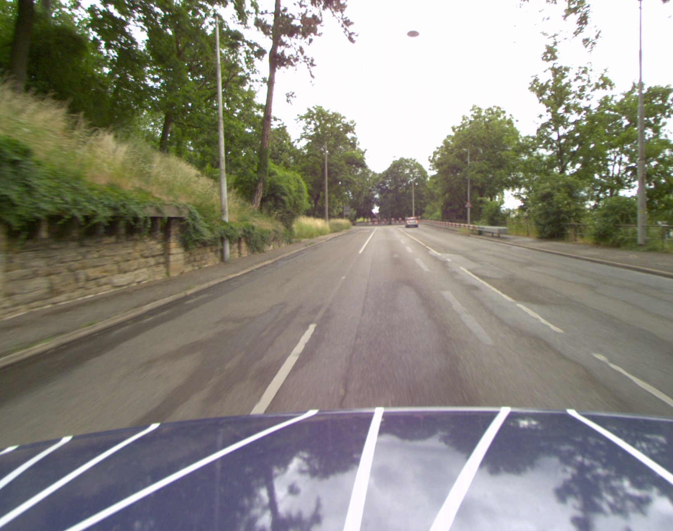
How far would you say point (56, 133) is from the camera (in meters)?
7.38

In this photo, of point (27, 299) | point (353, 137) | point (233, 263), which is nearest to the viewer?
point (27, 299)

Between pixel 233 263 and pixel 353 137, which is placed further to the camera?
pixel 353 137

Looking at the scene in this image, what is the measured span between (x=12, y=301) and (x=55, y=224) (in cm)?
133

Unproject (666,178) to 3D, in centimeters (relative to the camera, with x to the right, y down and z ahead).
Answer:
(2065, -531, 2054)

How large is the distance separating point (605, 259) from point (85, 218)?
14324mm

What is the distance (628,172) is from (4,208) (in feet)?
113

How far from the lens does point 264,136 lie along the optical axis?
20475mm

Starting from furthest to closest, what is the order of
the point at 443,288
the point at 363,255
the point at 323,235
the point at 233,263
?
the point at 323,235
the point at 363,255
the point at 233,263
the point at 443,288

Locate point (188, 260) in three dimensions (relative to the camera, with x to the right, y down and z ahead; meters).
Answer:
(-4.31, -0.21, 11.86)

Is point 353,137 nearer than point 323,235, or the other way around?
point 323,235

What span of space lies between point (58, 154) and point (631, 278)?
13279 mm

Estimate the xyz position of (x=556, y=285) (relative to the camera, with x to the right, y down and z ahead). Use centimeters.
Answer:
(517, 47, 828)

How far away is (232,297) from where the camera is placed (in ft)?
29.7

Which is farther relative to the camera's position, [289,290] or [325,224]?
[325,224]

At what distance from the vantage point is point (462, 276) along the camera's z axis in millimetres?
9921

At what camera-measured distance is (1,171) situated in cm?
589

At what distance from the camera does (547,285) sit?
8.25 meters

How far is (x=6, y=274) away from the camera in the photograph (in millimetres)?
6524

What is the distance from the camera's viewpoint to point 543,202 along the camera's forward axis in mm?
19290

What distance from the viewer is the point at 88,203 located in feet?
24.5

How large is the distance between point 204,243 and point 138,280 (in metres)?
2.29

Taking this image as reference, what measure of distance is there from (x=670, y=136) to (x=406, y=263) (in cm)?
2338
